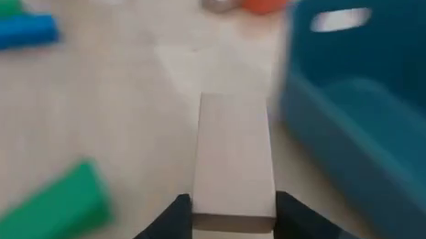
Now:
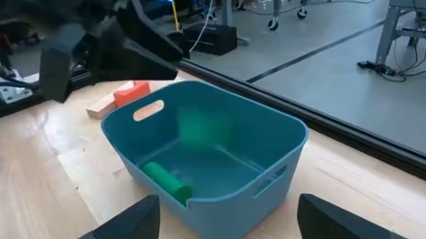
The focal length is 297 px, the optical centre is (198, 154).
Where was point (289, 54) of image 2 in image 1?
hidden
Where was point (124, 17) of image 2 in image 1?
out of view
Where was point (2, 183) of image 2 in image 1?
[68, 59]
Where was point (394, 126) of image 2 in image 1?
out of view
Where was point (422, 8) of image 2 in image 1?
out of view
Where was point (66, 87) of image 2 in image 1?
moved
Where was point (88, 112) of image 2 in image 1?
out of view
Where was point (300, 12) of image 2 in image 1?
out of view
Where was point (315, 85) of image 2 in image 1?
hidden
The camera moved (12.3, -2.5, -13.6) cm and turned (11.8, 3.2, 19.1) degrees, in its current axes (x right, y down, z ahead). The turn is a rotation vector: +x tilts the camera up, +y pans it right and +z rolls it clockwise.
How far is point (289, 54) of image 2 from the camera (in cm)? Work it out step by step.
In image 1: hidden, so can't triangulate
Depth by eye ≈ 278.6 cm
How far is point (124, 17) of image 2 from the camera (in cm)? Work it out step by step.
In image 1: out of view, so can't triangulate
Depth by eye ≈ 29.0 cm
